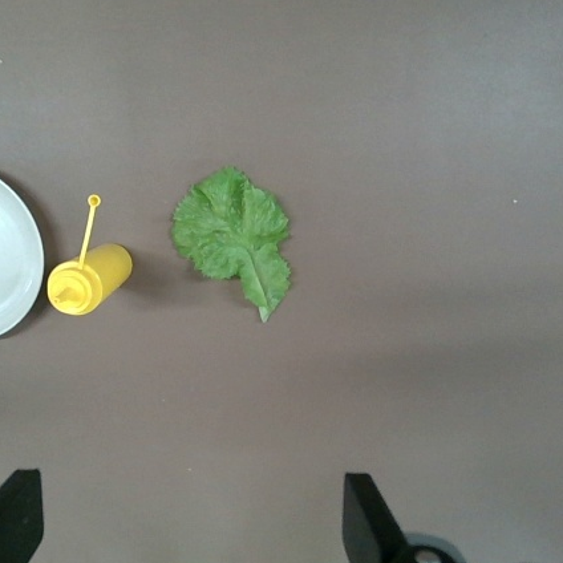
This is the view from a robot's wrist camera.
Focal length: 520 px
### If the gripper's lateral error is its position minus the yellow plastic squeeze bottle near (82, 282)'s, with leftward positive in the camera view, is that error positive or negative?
negative

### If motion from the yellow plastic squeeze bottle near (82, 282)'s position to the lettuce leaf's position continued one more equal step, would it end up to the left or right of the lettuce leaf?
right

